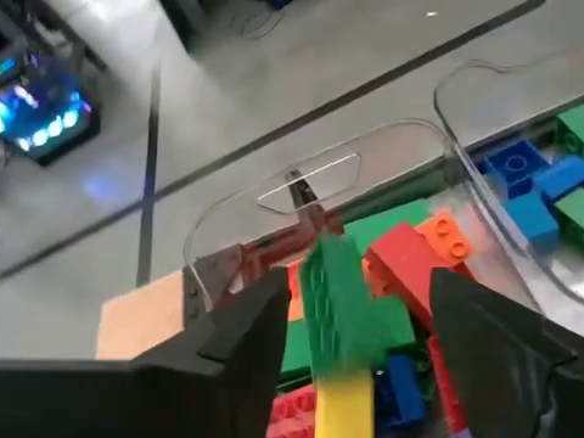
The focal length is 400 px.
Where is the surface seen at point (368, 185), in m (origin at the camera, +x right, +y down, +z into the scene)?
(0.065, -0.028, 0.331)

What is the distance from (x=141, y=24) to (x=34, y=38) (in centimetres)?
105.2

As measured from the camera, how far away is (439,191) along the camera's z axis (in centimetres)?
31.1

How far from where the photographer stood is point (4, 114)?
8.619 ft

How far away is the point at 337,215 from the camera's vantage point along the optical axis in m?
0.32

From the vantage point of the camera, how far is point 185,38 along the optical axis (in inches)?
114.52

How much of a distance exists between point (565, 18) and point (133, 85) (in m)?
2.71

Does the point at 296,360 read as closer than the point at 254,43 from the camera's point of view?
Yes

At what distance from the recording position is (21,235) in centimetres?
249.4

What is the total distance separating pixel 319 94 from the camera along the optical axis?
1.94 metres

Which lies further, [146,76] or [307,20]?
[146,76]

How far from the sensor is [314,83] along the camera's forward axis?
2.01 m

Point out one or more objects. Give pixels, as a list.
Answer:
- green-and-yellow block (335, 319)

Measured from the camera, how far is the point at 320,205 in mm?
333

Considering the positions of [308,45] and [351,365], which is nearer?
[351,365]

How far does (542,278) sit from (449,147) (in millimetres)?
119

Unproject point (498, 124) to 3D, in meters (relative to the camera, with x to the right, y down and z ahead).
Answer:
(0.167, -0.076, 0.308)

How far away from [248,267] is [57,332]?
1890 mm
